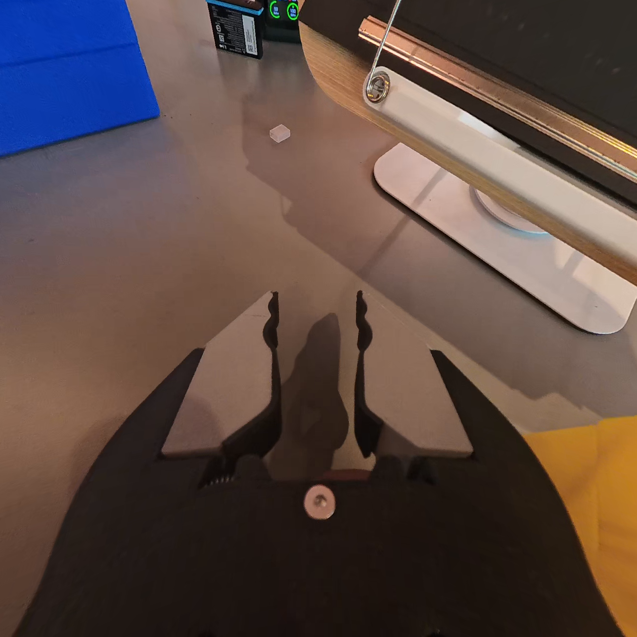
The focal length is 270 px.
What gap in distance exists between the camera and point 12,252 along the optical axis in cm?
17.5

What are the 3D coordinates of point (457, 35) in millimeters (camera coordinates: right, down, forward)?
(60, -123, 116)

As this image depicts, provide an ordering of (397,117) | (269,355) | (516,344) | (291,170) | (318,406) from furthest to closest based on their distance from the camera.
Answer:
(291,170) > (516,344) > (318,406) > (397,117) > (269,355)

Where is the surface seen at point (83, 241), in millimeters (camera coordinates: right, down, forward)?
(-161, -53, 183)

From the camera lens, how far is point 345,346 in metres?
0.171

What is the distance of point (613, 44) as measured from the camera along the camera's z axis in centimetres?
9.7

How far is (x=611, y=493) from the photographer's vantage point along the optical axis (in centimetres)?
9.8

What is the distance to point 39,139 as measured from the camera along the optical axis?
0.206m

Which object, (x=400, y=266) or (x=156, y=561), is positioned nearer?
(x=156, y=561)

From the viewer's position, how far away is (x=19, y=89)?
0.178m

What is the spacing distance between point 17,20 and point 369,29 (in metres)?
0.202

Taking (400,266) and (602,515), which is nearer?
(602,515)

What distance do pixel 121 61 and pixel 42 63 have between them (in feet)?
0.150

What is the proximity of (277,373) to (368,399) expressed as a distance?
2.9 cm

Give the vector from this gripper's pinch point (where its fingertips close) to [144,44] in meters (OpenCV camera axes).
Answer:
(-0.182, -0.272, 0.127)

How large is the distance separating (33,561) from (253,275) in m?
0.173

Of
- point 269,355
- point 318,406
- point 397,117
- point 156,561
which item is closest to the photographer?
point 156,561

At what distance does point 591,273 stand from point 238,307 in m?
0.269

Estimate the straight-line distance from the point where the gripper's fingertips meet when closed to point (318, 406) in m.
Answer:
0.066

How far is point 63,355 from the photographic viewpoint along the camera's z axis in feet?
0.502

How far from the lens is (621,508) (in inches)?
3.65

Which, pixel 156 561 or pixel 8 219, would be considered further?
pixel 8 219

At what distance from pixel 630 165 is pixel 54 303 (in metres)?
0.295

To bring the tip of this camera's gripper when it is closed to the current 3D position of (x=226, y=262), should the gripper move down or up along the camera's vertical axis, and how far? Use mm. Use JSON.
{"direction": "up", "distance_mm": 25}

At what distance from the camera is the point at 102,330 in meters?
0.161

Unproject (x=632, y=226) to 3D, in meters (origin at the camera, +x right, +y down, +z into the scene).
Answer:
(0.118, -0.034, 0.100)

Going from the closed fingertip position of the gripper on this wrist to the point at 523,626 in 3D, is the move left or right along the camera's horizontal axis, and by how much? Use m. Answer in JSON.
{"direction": "right", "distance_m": 0.029}
